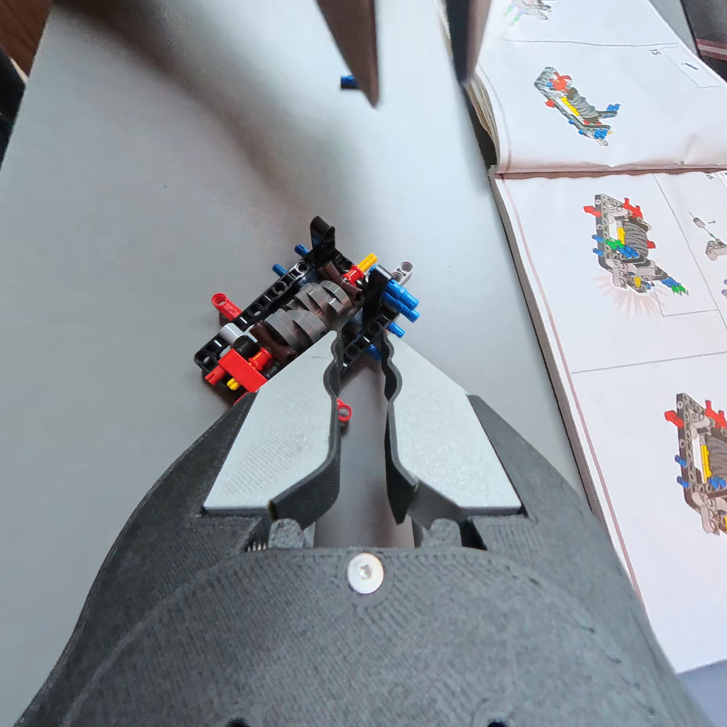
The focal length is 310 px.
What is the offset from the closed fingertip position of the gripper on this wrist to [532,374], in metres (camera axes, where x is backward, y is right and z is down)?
(-0.012, 0.091, 0.020)

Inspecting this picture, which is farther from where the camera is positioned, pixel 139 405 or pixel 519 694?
pixel 139 405

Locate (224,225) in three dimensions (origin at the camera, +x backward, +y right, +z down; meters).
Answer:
(-0.169, -0.077, -0.076)

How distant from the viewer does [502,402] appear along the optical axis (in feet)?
0.521

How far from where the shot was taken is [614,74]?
0.228 meters

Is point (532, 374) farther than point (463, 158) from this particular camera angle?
No

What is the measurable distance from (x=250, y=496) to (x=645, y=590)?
18.3 cm

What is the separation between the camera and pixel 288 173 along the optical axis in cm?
18.2

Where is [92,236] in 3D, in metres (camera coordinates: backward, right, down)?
(-0.159, -0.141, -0.066)

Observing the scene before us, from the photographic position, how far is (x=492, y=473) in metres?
0.071

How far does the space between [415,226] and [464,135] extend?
8.3cm

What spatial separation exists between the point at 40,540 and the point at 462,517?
0.165 m

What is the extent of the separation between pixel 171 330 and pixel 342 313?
8.7 centimetres

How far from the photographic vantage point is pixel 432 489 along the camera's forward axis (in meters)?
0.067

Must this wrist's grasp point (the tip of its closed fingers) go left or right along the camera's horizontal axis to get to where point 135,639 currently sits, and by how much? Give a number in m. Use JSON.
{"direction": "left", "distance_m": 0.031}

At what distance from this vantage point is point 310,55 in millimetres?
209

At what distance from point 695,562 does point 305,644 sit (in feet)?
0.656

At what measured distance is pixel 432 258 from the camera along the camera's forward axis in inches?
6.97

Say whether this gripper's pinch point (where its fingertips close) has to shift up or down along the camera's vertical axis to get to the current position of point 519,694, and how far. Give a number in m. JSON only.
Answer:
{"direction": "down", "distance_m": 0.056}

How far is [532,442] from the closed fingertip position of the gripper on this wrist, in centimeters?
10.2

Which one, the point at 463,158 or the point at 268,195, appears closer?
the point at 268,195

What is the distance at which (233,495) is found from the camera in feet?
0.216

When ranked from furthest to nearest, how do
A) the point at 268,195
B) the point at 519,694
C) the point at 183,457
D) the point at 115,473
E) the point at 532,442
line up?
the point at 268,195, the point at 532,442, the point at 115,473, the point at 183,457, the point at 519,694

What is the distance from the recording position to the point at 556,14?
0.245m

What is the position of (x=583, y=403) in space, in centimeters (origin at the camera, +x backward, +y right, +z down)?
(-15.8, 11.4, 2.1)

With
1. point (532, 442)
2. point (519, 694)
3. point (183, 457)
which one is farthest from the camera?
point (532, 442)
